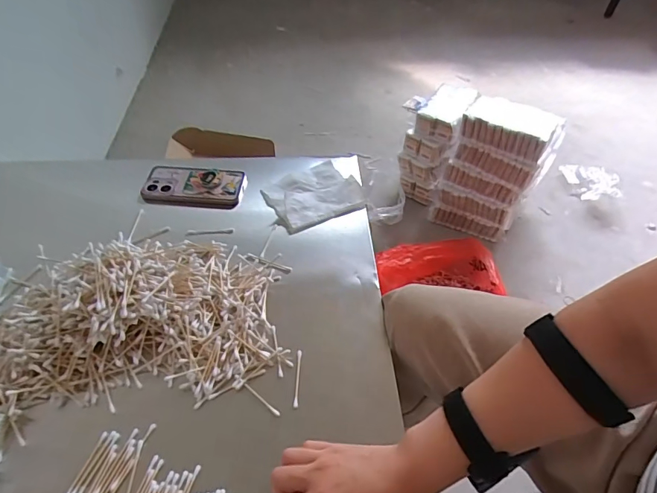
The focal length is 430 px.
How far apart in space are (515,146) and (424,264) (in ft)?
1.138

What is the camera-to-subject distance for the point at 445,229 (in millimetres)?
1277

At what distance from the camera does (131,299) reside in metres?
0.502

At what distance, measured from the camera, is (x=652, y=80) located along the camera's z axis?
70.47 inches

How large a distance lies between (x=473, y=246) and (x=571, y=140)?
0.870 m

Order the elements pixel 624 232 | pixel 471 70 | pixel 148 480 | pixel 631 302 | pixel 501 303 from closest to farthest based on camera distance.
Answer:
pixel 631 302, pixel 148 480, pixel 501 303, pixel 624 232, pixel 471 70

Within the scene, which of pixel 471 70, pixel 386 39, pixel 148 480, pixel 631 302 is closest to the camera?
pixel 631 302

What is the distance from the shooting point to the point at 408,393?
62.3 centimetres

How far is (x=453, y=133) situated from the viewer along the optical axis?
110.0 cm

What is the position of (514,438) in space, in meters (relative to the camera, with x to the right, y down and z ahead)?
(0.147, 0.152, 0.340)

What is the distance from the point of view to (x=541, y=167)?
100.8cm

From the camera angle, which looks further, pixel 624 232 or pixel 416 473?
pixel 624 232

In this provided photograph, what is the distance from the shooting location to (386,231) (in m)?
1.272

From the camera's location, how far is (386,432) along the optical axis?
47.1cm

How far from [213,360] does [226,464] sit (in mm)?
115

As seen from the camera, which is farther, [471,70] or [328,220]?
[471,70]

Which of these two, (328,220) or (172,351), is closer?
(172,351)

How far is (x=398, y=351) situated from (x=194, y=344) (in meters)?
0.253

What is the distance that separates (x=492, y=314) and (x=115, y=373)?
0.446 metres

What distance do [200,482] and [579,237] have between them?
121.6 centimetres

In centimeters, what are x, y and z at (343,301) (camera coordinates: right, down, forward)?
(2.0, 7.7, 60.2)

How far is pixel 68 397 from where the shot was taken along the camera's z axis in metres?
0.487

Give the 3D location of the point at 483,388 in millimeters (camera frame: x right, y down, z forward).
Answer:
(128, 117, 352)
